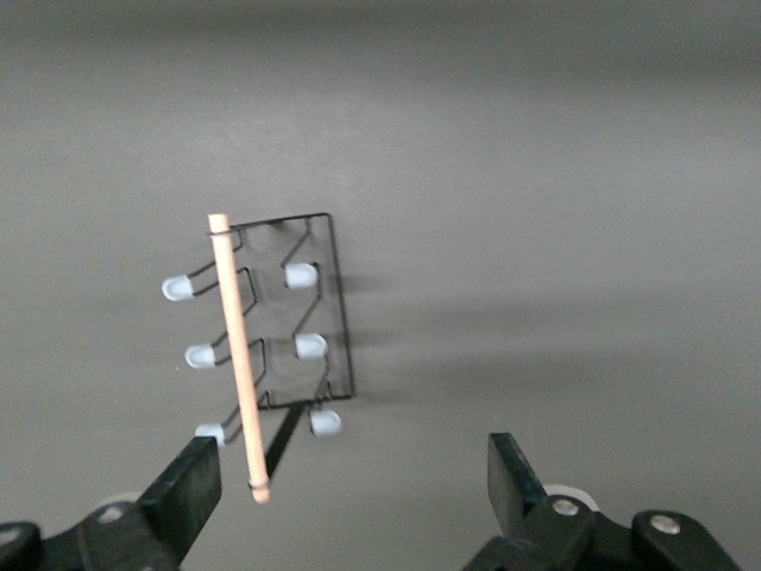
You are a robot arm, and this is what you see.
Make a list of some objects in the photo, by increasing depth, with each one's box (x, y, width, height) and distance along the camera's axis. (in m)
- wooden dowel: [208, 214, 62, 289], 0.358 m
- black wire rack: [170, 212, 186, 197], 0.551 m

